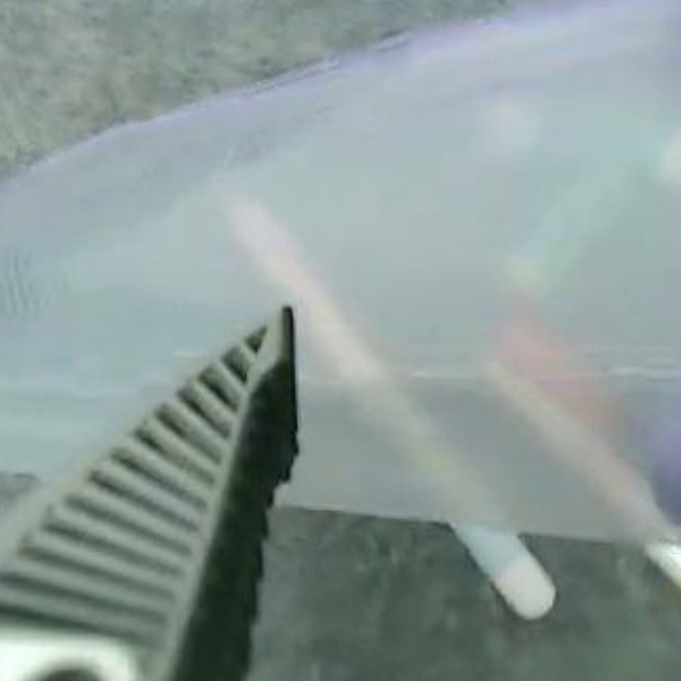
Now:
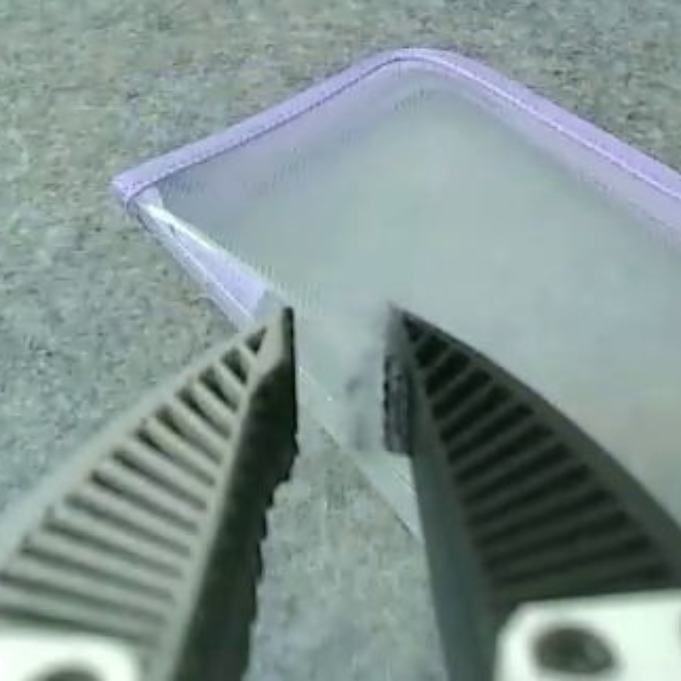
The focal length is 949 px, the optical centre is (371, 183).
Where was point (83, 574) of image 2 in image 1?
on the gripper
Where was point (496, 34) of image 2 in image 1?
[48, 7]
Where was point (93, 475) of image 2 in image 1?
on the gripper
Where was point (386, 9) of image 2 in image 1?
out of view
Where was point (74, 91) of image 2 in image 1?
out of view
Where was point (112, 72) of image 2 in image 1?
out of view
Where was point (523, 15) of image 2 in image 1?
out of view
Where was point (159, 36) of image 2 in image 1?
out of view
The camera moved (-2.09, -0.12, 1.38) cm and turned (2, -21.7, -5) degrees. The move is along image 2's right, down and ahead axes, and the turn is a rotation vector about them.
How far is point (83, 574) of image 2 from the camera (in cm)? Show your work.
Match in image 1: it moves with the camera, so can't triangulate
Depth: about 7.9 cm
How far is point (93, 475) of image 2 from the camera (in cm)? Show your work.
Match in image 1: it moves with the camera, so can't triangulate
Depth: about 9.0 cm
